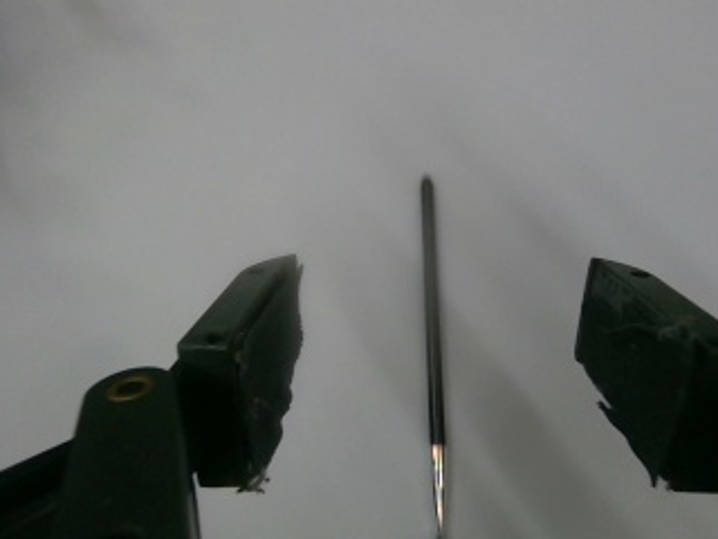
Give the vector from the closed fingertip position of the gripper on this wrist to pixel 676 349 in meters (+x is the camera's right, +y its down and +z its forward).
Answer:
(0.031, 0.006, -0.042)

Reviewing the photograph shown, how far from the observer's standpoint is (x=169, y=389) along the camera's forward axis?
70 millimetres

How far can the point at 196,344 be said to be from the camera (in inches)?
2.85

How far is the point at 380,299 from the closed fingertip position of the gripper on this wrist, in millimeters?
90

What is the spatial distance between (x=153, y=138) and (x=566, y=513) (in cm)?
24.2

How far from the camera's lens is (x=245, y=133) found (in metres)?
0.239

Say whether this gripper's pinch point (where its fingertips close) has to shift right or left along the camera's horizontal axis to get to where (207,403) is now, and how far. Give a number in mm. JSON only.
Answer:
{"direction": "left", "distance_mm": 39}

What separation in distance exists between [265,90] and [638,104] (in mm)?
178

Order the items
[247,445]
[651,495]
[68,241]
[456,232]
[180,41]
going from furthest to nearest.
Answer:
[180,41]
[68,241]
[456,232]
[651,495]
[247,445]

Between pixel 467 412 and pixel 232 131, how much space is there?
0.169 m

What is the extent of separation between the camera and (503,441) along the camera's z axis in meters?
0.175

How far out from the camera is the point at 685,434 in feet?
0.225

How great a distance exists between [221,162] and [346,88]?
7.1 centimetres

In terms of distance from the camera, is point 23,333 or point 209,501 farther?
point 23,333

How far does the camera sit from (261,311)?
0.083m

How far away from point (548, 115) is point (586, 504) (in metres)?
0.163

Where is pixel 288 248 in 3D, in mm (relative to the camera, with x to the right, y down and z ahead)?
(-30, -9, 215)

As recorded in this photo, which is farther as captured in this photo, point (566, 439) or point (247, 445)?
point (566, 439)

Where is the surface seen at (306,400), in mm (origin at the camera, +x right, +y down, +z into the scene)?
(-20, 51, 192)

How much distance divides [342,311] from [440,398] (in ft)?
0.173

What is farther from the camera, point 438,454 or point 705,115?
point 705,115

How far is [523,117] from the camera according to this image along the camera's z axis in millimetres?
221

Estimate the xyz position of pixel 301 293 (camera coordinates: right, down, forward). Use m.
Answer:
(-0.024, 0.010, 0.207)

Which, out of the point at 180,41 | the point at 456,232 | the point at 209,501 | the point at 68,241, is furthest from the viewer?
the point at 180,41

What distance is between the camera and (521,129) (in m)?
0.219

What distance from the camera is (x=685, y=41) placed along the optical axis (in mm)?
222

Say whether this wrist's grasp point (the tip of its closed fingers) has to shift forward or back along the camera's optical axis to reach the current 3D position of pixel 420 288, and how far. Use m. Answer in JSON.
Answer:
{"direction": "forward", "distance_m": 0.089}
